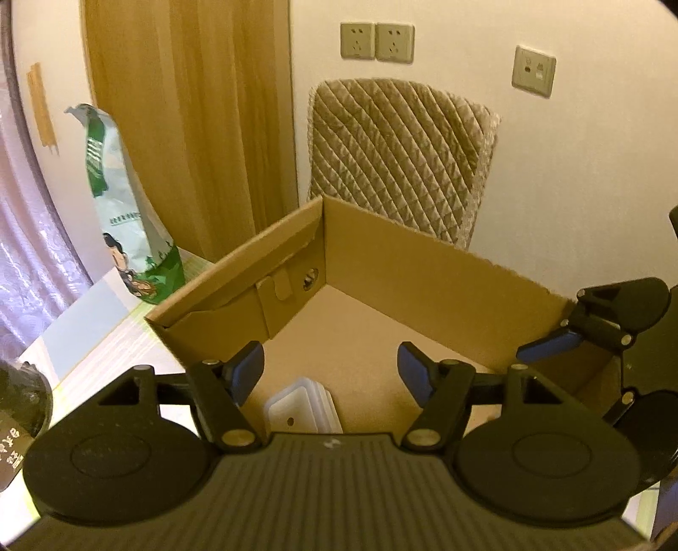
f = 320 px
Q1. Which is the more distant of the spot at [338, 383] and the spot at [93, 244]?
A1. spot at [93, 244]

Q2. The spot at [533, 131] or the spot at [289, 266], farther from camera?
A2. spot at [533, 131]

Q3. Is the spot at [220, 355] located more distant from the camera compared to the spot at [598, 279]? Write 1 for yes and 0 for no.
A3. 0

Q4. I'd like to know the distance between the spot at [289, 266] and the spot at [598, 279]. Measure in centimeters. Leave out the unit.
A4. 76

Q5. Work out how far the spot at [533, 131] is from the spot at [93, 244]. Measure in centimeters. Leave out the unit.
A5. 115

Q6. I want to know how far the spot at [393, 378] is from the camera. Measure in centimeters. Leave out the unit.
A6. 30

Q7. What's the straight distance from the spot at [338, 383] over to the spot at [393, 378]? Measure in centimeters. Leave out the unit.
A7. 6

